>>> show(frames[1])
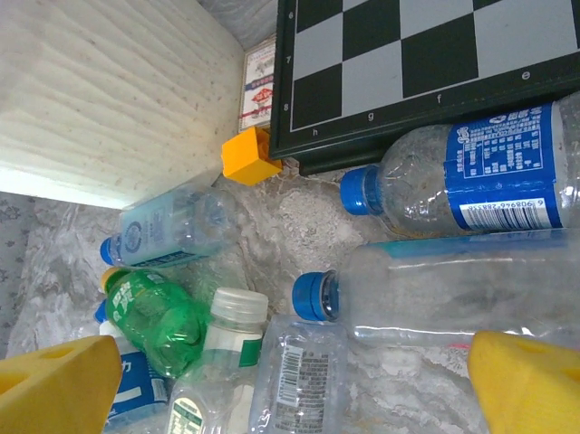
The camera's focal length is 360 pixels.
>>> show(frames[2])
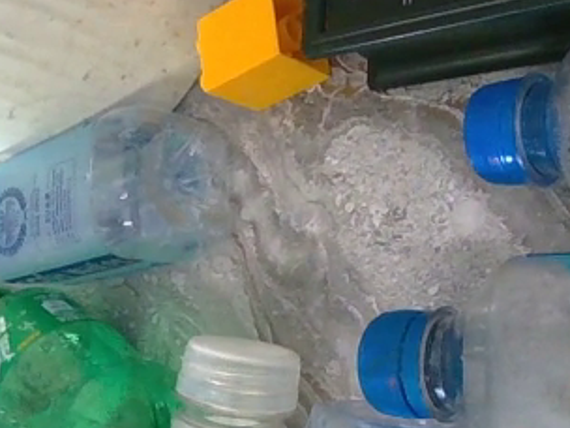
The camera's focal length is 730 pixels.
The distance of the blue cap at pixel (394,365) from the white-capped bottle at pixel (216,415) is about 68 mm.
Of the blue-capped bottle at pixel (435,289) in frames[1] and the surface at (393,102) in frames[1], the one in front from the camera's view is the blue-capped bottle at pixel (435,289) in frames[1].
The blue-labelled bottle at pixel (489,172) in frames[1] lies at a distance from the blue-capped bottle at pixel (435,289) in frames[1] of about 57 mm.
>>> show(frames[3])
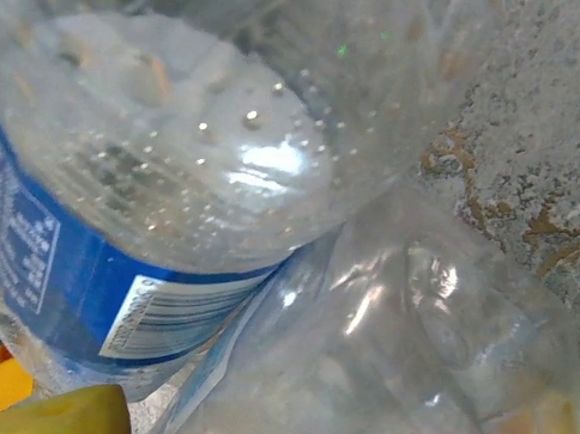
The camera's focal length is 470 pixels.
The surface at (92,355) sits 83 mm from the camera.
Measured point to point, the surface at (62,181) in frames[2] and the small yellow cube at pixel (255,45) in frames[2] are 91 mm apart.
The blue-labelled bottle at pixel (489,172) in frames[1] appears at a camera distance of 152 mm.
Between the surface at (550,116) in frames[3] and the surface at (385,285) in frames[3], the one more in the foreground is the surface at (550,116) in frames[3].
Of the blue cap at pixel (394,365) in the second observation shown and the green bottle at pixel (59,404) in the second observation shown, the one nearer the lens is the blue cap.
